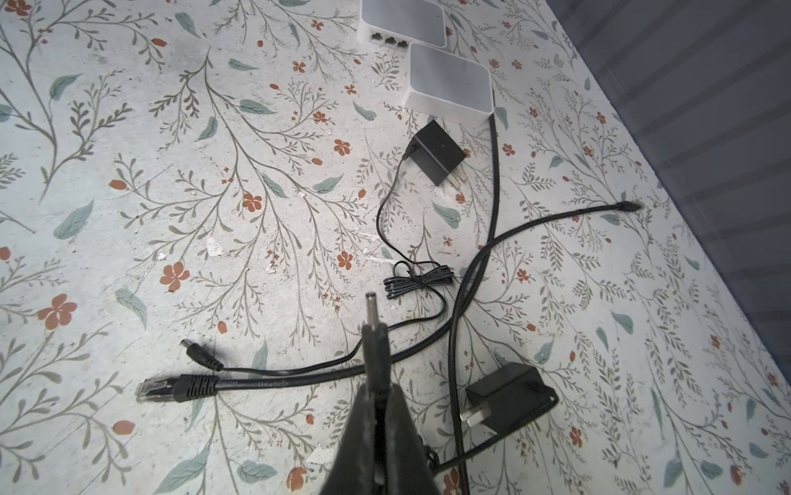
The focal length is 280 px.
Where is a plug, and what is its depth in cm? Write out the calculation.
Position in the image: (509, 397)
Edges: (467, 422), (541, 379)
Apparent size = √((541 − 467)² + (422 − 379)²) = 86 px
Real size ≈ 6.6 cm
Distance from the camera = focal length × real size / apparent size = 280 × 6.6 / 86 = 21.5 cm
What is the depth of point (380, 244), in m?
0.25
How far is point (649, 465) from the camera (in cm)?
26.0
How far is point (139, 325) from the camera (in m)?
0.18
